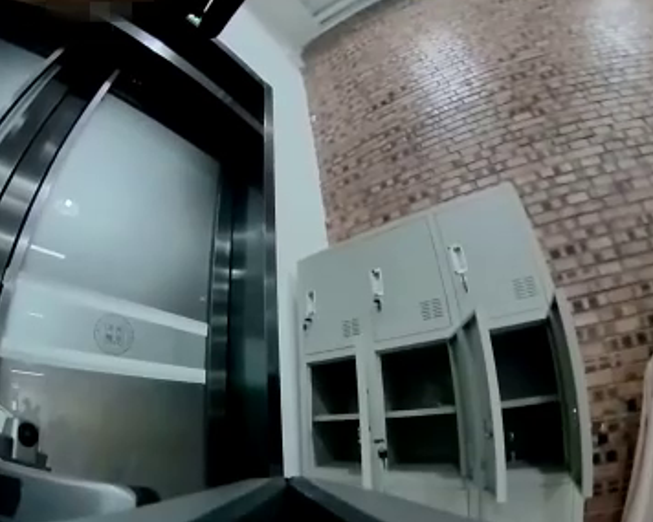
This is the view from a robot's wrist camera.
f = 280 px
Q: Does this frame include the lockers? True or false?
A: true
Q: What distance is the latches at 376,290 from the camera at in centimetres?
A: roughly 103.7 cm
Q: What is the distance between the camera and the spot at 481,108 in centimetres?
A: roughly 176.8 cm
